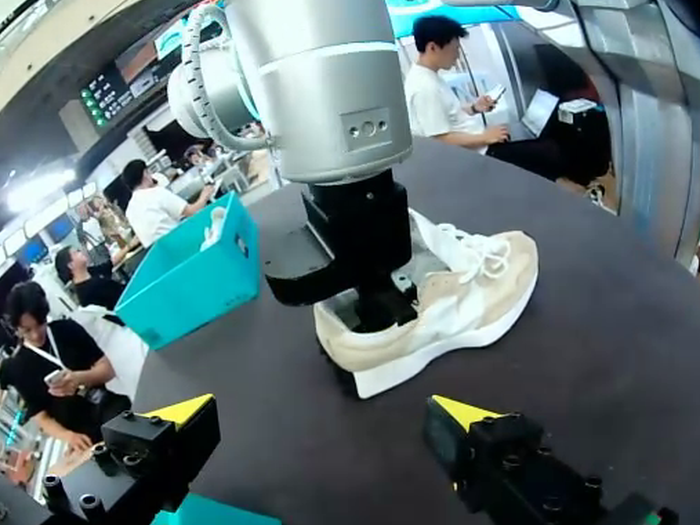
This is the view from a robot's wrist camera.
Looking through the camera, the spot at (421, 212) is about 0.566 meters away.
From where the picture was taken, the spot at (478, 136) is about 1.161 meters away.
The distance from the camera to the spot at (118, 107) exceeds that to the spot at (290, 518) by 3.740 meters.
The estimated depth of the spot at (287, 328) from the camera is 0.444 meters.
